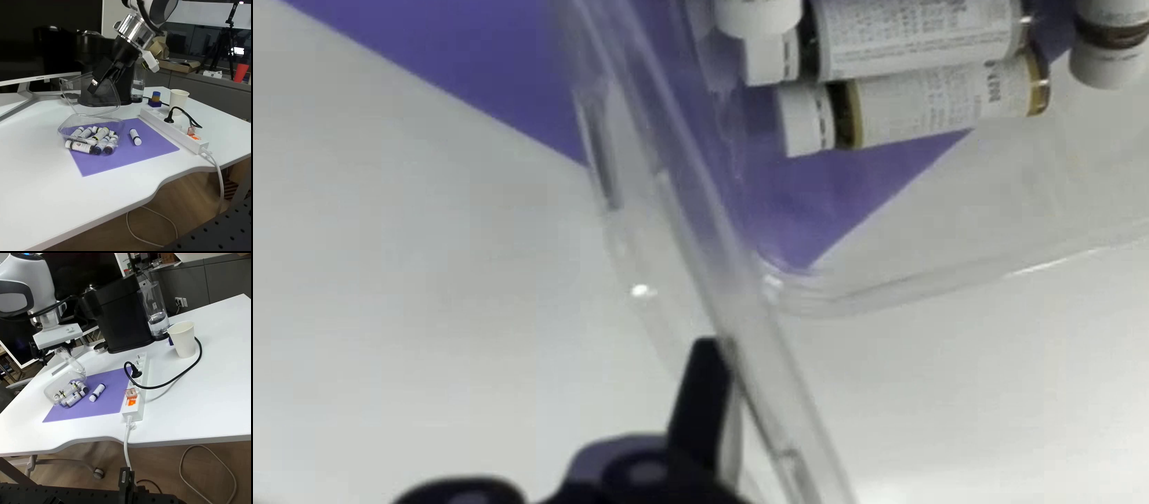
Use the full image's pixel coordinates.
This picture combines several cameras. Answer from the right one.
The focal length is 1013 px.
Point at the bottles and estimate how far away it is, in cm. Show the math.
Position in the image: (912, 25)
Edge pixels: (744, 45), (1032, 10)
Size in the image = sqrt((1032 - 744)^2 + (45 - 10)^2) = 290 px
Real size: about 7.7 cm
Distance = focal length * real size / size in the image = 1013 * 7.7 / 290 = 26.9 cm
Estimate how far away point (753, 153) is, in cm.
31.5
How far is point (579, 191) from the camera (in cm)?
31.3
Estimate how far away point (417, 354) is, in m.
0.349
